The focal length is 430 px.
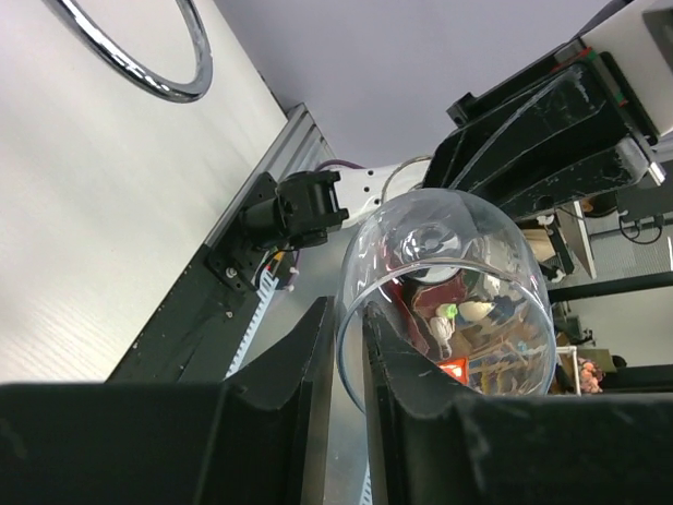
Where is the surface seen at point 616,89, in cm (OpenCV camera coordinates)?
(12.5, -7.3, 18.7)

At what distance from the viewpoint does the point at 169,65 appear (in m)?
0.536

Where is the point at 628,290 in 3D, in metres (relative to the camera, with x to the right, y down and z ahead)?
(3.255, 0.425, 4.639)

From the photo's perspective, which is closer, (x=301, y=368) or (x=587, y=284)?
(x=301, y=368)

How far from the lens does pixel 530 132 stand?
20.0 centimetres

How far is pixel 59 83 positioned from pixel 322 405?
17.82 inches

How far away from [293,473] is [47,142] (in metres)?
0.435

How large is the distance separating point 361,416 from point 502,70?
613 mm

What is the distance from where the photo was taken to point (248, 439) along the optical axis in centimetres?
4.4

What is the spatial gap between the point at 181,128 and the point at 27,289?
266mm

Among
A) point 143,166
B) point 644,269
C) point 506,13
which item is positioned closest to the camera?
point 143,166

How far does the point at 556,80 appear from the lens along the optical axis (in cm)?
18.8

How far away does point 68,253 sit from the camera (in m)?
0.382

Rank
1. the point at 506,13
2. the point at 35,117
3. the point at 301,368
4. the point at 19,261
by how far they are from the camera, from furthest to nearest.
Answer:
the point at 506,13 > the point at 35,117 > the point at 19,261 > the point at 301,368

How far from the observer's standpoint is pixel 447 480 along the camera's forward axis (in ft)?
0.116

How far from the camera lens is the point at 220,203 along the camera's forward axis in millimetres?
561

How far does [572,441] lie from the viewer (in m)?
0.031

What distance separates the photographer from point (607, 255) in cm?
497.9

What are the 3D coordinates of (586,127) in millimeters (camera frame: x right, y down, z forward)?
(116, -58, 195)

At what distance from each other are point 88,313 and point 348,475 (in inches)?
18.49

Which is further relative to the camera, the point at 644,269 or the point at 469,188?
the point at 644,269

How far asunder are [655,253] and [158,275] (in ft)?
18.554

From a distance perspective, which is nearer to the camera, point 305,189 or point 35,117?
point 35,117
